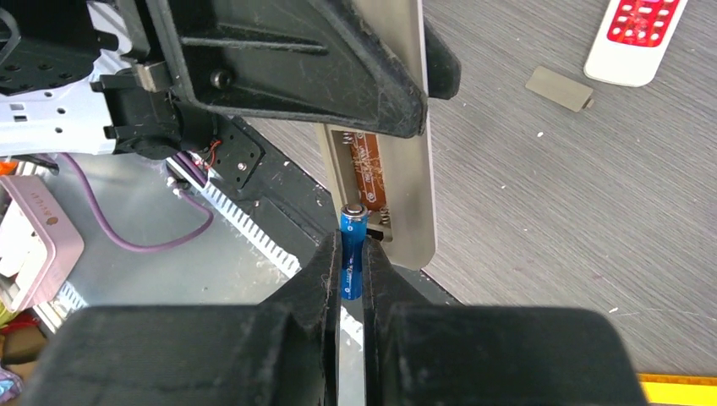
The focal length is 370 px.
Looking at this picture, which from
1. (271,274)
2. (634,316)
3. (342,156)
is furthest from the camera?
(271,274)

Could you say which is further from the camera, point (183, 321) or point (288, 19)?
point (288, 19)

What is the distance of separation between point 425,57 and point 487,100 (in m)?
0.274

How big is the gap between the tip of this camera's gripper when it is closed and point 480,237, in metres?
0.279

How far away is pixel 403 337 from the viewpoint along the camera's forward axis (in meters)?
0.036

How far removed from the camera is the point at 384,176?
0.475ft

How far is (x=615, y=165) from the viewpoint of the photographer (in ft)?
1.121

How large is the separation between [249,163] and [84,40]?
0.288 metres

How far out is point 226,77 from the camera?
133mm

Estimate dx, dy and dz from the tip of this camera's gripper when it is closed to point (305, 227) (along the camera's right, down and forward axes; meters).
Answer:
(-0.067, 0.013, 0.321)

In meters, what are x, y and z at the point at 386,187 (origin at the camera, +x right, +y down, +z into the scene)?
(0.011, -0.007, 0.147)

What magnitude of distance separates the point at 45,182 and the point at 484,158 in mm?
759

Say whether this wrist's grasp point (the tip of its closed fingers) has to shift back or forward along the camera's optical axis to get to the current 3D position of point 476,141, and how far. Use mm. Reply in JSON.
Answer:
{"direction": "forward", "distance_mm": 235}

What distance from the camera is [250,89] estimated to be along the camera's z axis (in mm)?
134

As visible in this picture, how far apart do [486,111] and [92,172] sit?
2.074ft

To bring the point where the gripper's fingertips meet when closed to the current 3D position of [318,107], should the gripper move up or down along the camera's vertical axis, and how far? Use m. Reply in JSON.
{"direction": "up", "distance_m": 0.050}

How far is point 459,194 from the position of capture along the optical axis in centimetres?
39.7

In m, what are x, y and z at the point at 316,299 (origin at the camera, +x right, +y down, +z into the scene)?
(-0.010, 0.022, 0.083)

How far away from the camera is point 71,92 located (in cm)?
34.3

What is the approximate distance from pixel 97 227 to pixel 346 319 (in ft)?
1.557

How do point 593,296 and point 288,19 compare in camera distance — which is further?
point 593,296

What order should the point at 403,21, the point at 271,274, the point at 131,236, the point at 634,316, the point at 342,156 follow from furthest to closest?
the point at 131,236
the point at 271,274
the point at 634,316
the point at 342,156
the point at 403,21

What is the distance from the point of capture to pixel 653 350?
1.141 ft

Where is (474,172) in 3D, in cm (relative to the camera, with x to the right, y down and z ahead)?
(12.1, -3.3, 38.9)

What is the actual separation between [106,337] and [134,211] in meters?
0.650

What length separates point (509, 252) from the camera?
0.386 m
